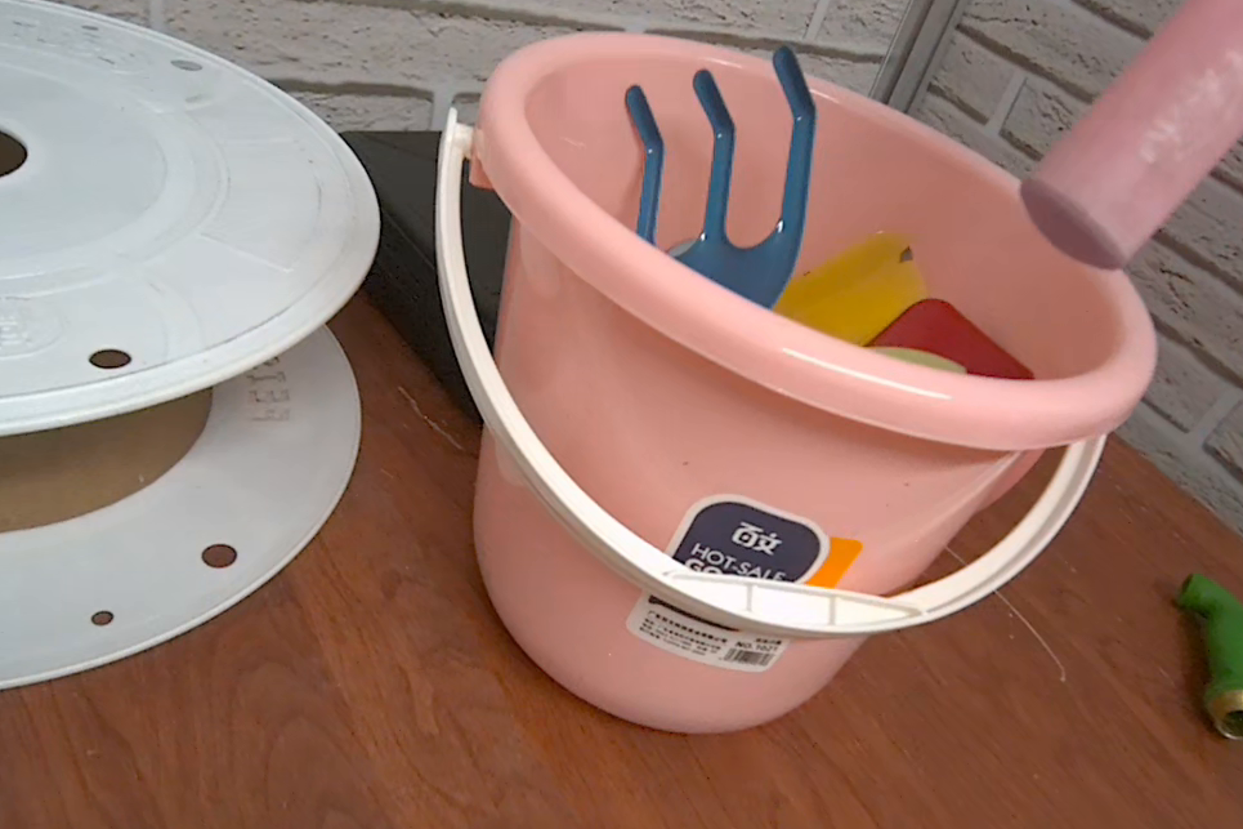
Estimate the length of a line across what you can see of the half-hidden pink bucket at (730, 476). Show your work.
True size ≈ 24.1 cm
Opposite edges: (548, 673), (886, 107)
Size in pixels = √((886 - 548)² + (673 - 107)²) = 659 px
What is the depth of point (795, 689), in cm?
31.7
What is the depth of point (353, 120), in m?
0.527
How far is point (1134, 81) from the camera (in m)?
0.199
